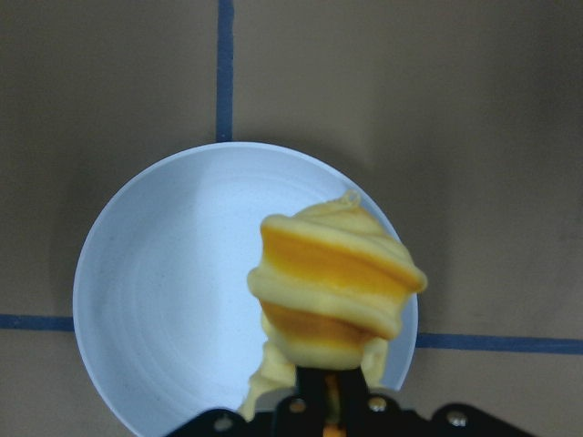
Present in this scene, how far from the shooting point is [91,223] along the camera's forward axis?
10.79 inches

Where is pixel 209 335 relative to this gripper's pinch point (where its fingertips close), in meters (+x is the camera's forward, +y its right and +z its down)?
(0.115, -0.066, 0.018)

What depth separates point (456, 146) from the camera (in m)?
0.255

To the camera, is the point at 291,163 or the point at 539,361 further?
the point at 539,361

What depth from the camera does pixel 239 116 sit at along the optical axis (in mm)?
260

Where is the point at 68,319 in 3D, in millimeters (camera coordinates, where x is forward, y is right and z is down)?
(283, -150, 67)

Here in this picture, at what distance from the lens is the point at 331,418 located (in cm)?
11.9

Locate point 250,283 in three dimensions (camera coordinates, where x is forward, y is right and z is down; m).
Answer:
(0.152, -0.015, 0.023)

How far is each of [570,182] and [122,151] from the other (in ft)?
0.905

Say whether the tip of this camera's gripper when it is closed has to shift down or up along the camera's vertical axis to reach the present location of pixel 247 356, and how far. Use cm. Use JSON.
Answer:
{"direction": "down", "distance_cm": 3.2}

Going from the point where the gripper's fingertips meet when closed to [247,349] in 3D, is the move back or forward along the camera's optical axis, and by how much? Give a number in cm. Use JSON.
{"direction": "forward", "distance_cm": 11.5}

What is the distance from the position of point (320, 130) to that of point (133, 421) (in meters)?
0.213

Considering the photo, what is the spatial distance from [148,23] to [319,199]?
0.149m

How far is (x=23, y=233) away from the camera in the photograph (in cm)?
27.7

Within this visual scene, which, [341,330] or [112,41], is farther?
[112,41]

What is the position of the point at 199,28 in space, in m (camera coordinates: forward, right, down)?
(0.255, -0.056, -0.115)

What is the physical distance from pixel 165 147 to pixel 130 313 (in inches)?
4.23

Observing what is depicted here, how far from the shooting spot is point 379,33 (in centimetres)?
25.1

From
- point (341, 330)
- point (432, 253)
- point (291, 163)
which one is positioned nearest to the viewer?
point (341, 330)

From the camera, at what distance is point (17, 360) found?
0.287 meters

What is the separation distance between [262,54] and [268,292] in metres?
0.167

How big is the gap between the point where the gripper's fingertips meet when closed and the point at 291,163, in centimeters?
12.3

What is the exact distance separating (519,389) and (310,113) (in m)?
0.220

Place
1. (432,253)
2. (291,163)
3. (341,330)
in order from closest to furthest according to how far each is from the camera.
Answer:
(341,330)
(291,163)
(432,253)

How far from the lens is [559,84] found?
248mm

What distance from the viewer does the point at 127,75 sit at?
26.1cm

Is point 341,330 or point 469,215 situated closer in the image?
point 341,330
